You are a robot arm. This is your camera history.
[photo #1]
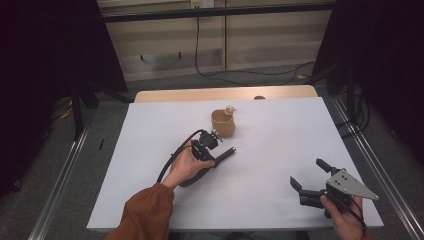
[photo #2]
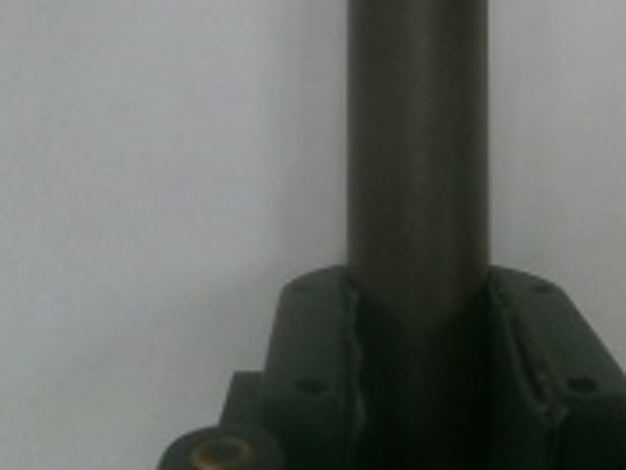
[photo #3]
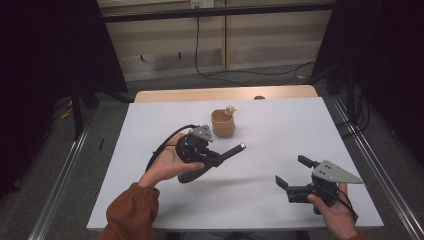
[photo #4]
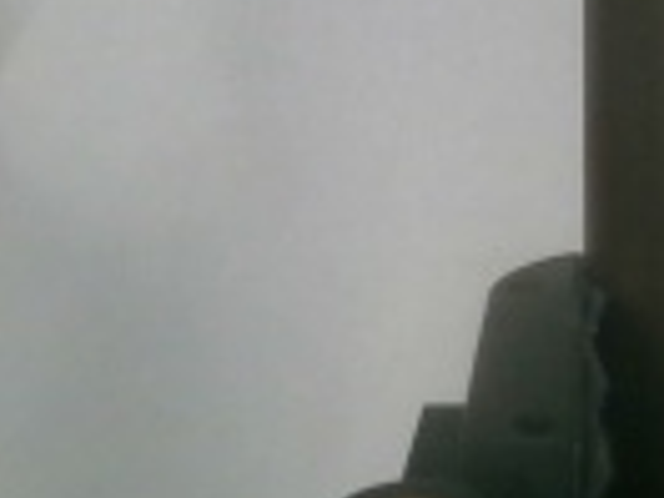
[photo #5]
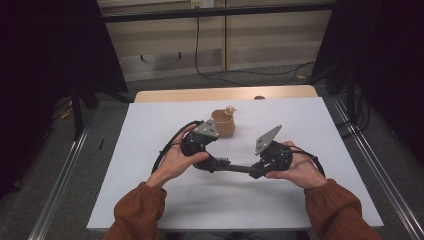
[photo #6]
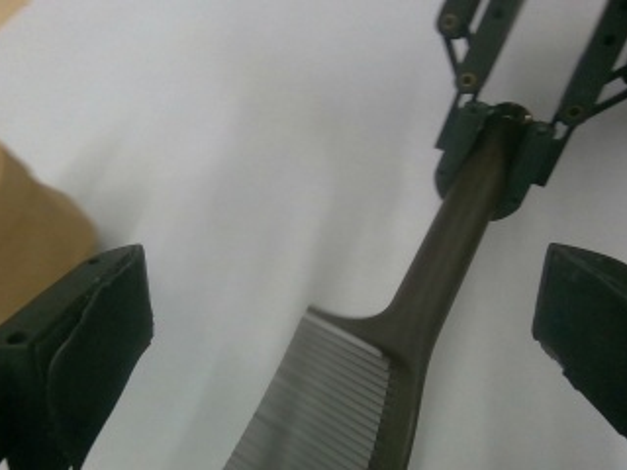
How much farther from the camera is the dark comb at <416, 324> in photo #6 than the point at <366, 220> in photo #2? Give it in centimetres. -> 5.9 cm.
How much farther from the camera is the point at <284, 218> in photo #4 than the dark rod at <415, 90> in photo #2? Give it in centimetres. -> 14.7 cm.
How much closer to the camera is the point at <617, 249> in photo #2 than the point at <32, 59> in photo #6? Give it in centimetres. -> 19.4 cm.
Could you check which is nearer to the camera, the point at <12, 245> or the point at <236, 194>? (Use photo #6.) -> The point at <12, 245>.
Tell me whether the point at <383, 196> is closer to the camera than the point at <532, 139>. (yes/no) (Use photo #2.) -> Yes.
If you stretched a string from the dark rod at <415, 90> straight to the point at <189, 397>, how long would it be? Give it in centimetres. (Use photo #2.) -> About 5.5 cm.
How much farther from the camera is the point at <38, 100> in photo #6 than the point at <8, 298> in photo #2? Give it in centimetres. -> 17.8 cm.
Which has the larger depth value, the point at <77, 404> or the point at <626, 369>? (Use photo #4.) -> The point at <77, 404>.
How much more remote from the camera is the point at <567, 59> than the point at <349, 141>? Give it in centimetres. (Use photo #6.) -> About 4.7 cm.
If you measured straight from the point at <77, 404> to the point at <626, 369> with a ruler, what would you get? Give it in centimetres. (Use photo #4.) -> About 15.3 cm.
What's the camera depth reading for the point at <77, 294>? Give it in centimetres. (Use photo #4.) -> About 22.5 cm.
